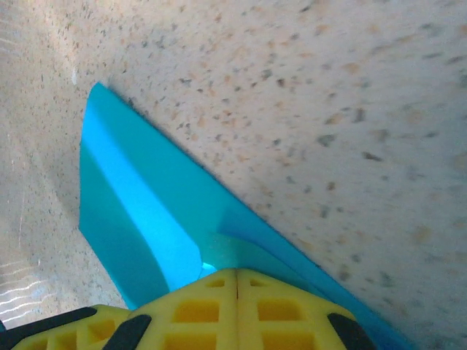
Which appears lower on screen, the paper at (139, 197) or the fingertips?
the fingertips
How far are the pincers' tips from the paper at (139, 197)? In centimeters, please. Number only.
6.5
